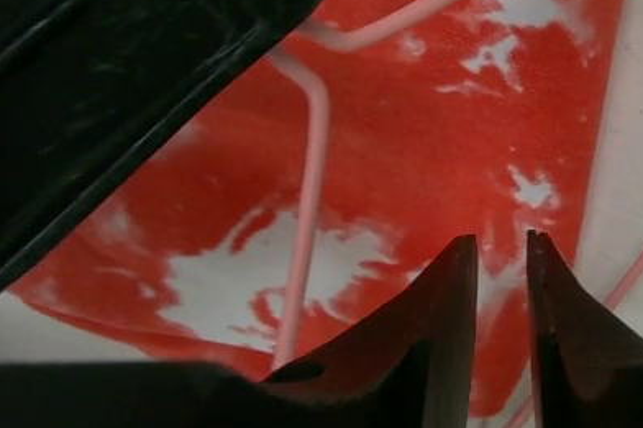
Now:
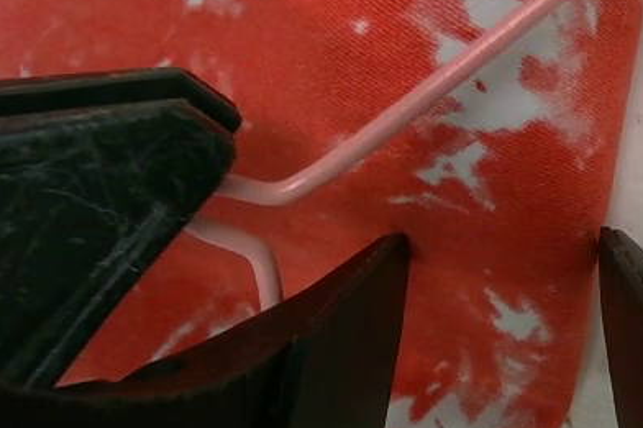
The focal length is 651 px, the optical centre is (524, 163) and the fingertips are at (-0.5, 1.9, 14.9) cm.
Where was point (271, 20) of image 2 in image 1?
out of view
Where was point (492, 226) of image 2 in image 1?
[518, 105]
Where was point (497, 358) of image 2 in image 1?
[516, 225]
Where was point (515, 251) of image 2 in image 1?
[535, 128]
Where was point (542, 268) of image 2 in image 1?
[554, 143]
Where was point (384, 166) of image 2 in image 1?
[438, 56]
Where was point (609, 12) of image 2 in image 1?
out of view
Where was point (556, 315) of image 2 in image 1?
[565, 185]
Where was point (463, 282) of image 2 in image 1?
[492, 158]
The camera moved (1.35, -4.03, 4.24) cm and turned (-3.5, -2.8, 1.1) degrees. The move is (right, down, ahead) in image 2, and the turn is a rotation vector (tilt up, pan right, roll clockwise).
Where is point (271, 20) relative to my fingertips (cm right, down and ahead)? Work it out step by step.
In image 1: out of view, so can't triangulate
Depth ≈ 13.3 cm
Right of the camera = (x − centre x) × depth / focal length = (271 − 524) × 13.3 / 651 = -5.2 cm
Down from the camera = (y − centre y) × depth / focal length = (20 − 163) × 13.3 / 651 = -2.9 cm
From the fingertips = (right, down, depth) − fingertips = (-5.2, -2.9, 13.3) − (-0.5, 1.9, 14.9) = (-4.7, -4.8, -1.6) cm
Between the fingers? no
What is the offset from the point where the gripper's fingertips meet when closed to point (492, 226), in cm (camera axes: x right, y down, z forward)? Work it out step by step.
In image 1: (518, 105)
Lens distortion: small
Corrected for the turn = (518, 105) rotated by (3.5, 2.8, -1.1) degrees = (548, 64)
Parallax in y = 64 − 226 = -162 px
Pixels from centre = 64 − 163 = -99 px
Depth = (focal length × move down − pixels from centre × move ahead) / parallax = (651 × (-4.03) − (-99) × 4.24) / (-162) = (-2623.53 − (-419.76)) / (-162) = -2203.77 / (-162) = 13.6 cm
Right of the camera = (x − centre x) × depth / focal length = (492 − 524) × 13.6 / 651 = -0.7 cm
Down from the camera = (y − centre y) × depth / focal length = (226 − 163) × 13.6 / 651 = 1.3 cm
From the fingertips = (right, down, depth) − fingertips = (-0.7, 1.3, 13.6) − (-0.5, 1.9, 14.9) = (-0.2, -0.6, -1.3) cm
Between the fingers? maybe
